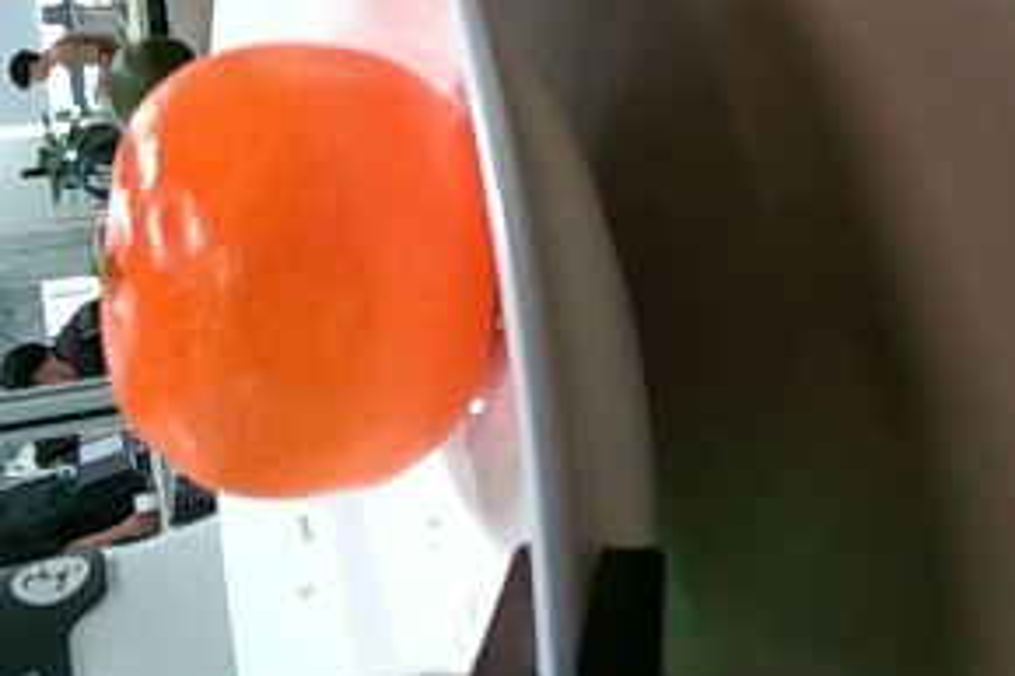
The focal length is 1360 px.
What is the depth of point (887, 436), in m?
0.151
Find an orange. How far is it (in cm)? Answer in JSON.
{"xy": [302, 299], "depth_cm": 17.4}
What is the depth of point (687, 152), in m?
0.192
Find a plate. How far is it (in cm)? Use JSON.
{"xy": [358, 590], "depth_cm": 27.0}
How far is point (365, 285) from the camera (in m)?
0.179
